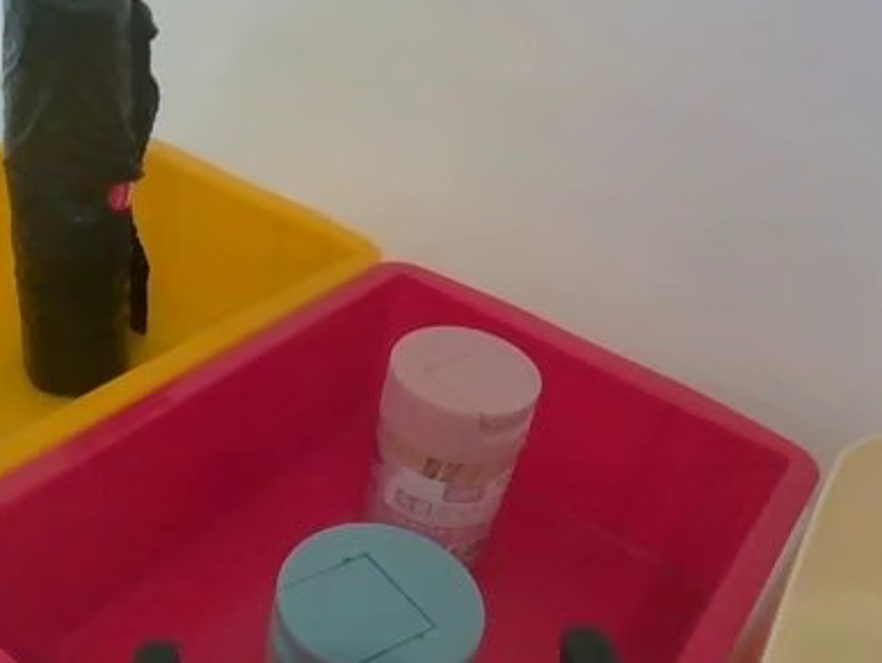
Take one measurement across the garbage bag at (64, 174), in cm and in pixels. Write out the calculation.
Physical size ≈ 4.7 cm
Edge pixels: (5, 174), (140, 174)
Size in pixels = 140 − 5 = 135 px
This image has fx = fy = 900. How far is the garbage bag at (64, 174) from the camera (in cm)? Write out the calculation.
Depth = focal length × physical size / size in pixels = 900 × 4.7 / 135 = 31.3 cm
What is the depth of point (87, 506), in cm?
26.6
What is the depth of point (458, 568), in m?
0.219
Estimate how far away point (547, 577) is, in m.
0.335
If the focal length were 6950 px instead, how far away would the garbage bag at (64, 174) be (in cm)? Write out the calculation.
Depth = focal length × physical size / size in pixels = 6950 × 4.7 / 135 = 242.0 cm
